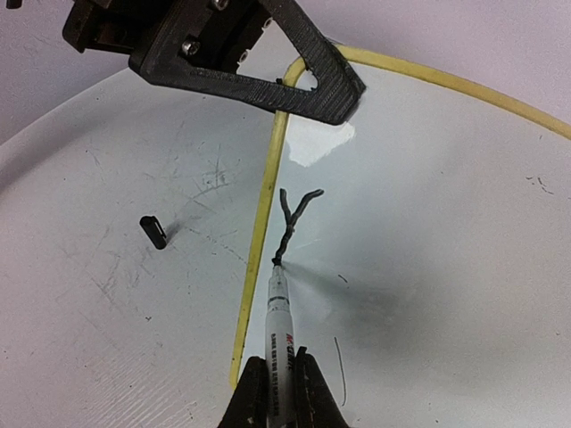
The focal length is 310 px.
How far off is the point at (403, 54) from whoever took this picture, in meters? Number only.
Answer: 0.48
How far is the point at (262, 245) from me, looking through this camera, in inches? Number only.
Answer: 5
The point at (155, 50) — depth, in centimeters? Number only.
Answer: 10
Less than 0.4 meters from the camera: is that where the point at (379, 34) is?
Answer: No.
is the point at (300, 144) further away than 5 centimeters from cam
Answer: Yes.
